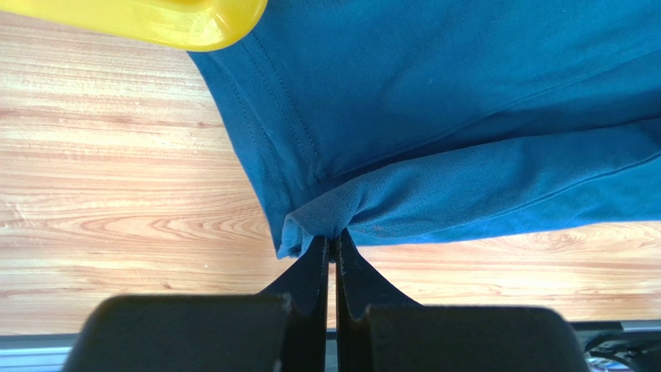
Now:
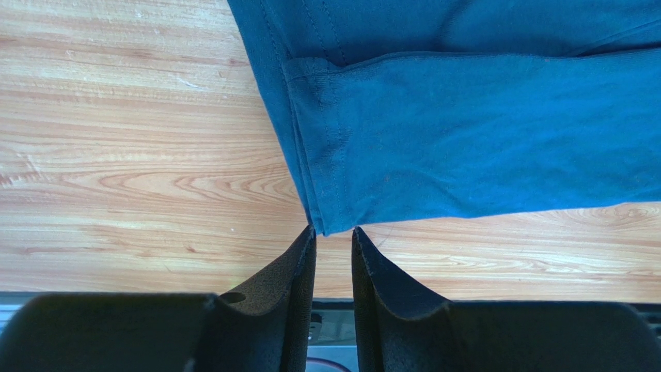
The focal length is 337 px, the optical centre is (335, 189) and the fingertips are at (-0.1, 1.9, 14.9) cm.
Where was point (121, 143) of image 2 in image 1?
[103, 192]
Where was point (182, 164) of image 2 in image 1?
[158, 208]
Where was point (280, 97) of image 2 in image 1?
[252, 155]
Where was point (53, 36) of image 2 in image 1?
[48, 108]
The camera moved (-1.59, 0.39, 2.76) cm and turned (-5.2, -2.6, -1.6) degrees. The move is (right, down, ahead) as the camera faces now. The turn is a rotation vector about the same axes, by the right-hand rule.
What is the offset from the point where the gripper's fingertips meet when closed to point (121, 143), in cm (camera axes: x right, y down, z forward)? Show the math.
Same point in image 1: (103, 192)
Lens distortion: small
Corrected for the turn = (103, 192) rotated by (5.2, 2.6, 1.6) degrees = (124, 156)
Shift in y = 156 − 143 = 13 px
Pixels from centre = 156 − 189 = -33 px
Depth = (focal length × move down − pixels from centre × move ahead) ÷ shift = (337 × 0.39 − (-33) × 2.76) ÷ 13 = (131.43 − (-91.08)) ÷ 13 = 222.51 ÷ 13 = 17.1 cm
Right of the camera ≈ -11.0 cm
Down from the camera ≈ -2.4 cm
From the fingertips = (right, down, depth) − fingertips = (-11.0, -2.4, 17.1) − (-0.1, 1.9, 14.9) = (-10.9, -4.3, 2.2) cm
Between the fingers? no
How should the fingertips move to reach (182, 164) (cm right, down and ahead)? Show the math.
Same point in image 1: (158, 208)
Lens distortion: small
Corrected for the turn = (158, 208) rotated by (5.2, 2.6, 1.6) degrees = (177, 173)
Shift in y = 173 − 164 = 9 px, too small to triangulate
Depth by eye ≈ 18.6 cm
Right of the camera = (x − centre x) × depth ÷ focal length = (182 − 335) × 18.6 ÷ 337 = -8.4 cm
Down from the camera = (y − centre y) × depth ÷ focal length = (164 − 189) × 18.6 ÷ 337 = -1.4 cm
From the fingertips = (right, down, depth) − fingertips = (-8.4, -1.4, 18.6) − (-0.1, 1.9, 14.9) = (-8.3, -3.3, 3.7) cm
Between the fingers? no
